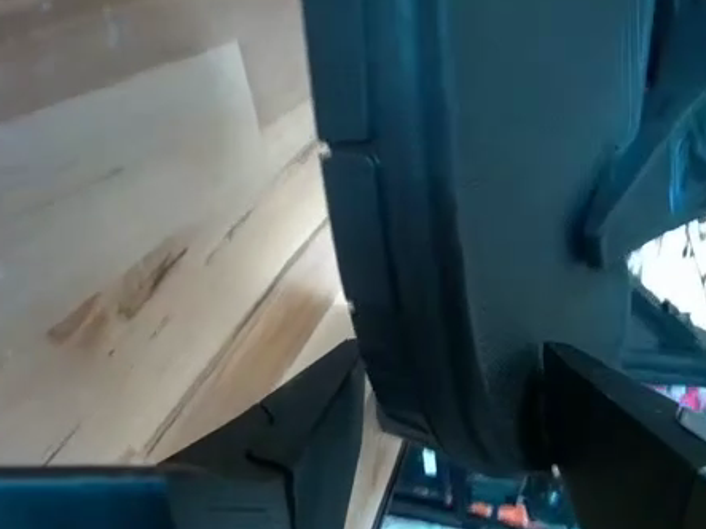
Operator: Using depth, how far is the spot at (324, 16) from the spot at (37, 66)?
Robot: Just about 8.4cm.
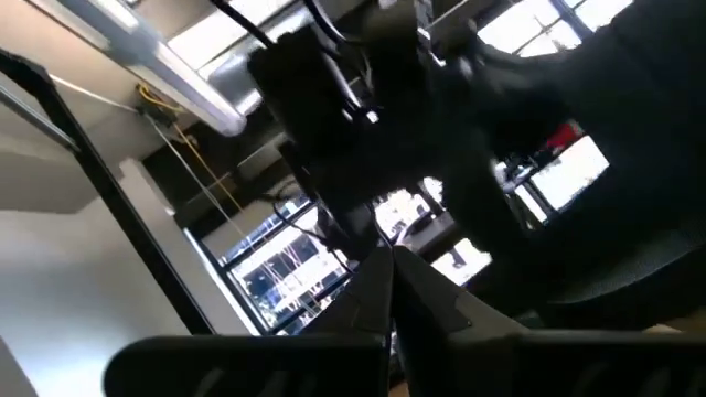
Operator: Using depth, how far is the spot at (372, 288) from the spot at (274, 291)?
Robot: Just about 364.7cm.
